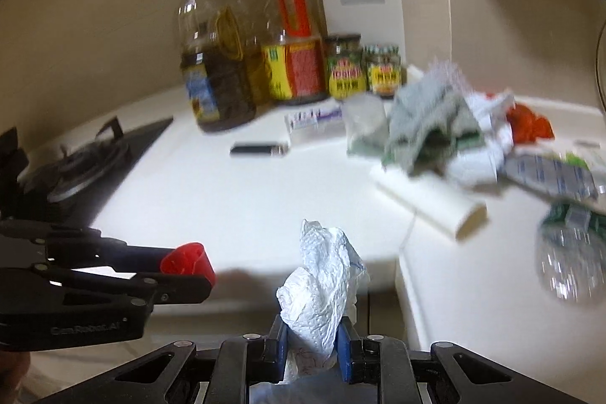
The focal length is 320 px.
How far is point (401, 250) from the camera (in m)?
0.24
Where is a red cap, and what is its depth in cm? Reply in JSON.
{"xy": [189, 258], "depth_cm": 19.8}
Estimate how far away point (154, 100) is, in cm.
67.7
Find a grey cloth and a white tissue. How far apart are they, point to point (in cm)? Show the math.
Grey cloth: pixel (433, 122), depth ≈ 23.3 cm
White tissue: pixel (318, 294), depth ≈ 12.9 cm
Offset in the image plane ≈ 15.8 cm
Depth offset = 23.3 - 12.9 = 10.4 cm
Total distance = √(offset in the image plane² + depth offset²) = √(15.8² + 10.4²) = 18.9 cm
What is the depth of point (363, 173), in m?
0.34
